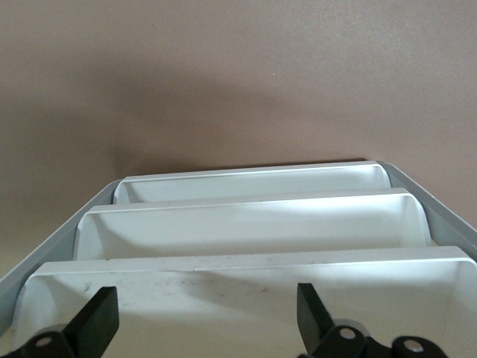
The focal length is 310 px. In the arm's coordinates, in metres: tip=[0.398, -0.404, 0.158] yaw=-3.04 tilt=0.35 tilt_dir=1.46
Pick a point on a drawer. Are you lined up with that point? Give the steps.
Drawer: at (242, 290)
Where the gripper would land: (211, 278)
Offset right in the picture ≈ 0.018 m
Offset up in the picture ≈ -0.008 m
Picture right, in the arm's axes = (cos(yaw), sin(yaw)) = (cos(-3.04), sin(-3.04)) = (-0.995, -0.101)
Picture up, in the arm's axes = (-sin(yaw), cos(yaw)) = (0.101, -0.995)
Move = offset right × picture right + offset up × picture up = 0.018 × (-0.995, -0.101) + (-0.008) × (0.101, -0.995) = (-0.019, 0.006) m
Goal = tip + move = (0.398, -0.404) + (-0.019, 0.006) = (0.379, -0.398) m
Length of the move = √((-0.019)² + 0.006²) = 0.01992 m
Lined up (within 0.02 m)? 0.01992 < 0.02, so yes
